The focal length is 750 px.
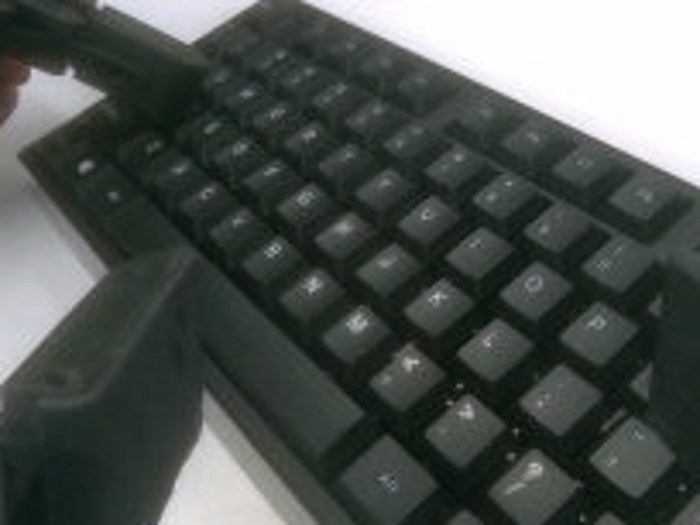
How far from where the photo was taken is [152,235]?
22.9cm

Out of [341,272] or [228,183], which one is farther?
[228,183]

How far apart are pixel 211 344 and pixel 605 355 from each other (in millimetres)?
98

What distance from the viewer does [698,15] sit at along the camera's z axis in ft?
0.906

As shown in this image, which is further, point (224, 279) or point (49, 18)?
point (49, 18)

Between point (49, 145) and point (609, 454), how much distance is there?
8.69 inches

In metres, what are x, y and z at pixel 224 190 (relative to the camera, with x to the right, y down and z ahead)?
(-0.039, -0.022, 0.232)

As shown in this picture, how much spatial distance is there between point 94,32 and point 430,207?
0.421 ft

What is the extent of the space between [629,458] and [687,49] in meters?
0.175

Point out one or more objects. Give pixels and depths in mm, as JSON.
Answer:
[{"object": "keyboard", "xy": [406, 211], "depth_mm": 212}]

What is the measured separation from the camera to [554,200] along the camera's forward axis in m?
0.200

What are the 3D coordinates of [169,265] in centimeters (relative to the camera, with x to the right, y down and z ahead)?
(-2.3, 0.0, 9.4)

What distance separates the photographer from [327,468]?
166 millimetres

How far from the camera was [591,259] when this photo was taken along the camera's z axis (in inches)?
7.14

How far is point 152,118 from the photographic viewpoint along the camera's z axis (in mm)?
267

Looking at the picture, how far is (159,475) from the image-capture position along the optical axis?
0.275 ft

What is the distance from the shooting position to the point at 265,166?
234 mm

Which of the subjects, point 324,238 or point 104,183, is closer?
point 324,238
